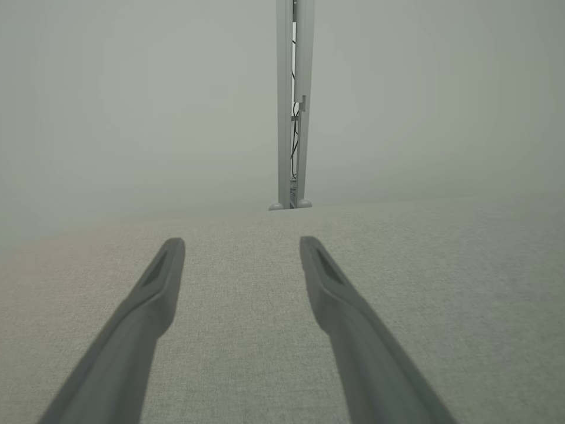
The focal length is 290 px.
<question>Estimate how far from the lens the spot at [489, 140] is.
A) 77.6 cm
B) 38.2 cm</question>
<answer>A</answer>
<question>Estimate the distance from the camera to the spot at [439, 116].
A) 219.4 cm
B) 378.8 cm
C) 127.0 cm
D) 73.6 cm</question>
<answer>D</answer>
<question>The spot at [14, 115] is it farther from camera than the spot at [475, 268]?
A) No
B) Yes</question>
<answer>B</answer>
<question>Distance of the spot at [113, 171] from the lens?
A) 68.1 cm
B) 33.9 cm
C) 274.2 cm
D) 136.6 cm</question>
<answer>A</answer>
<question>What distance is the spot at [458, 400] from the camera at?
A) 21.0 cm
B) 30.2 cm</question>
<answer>A</answer>
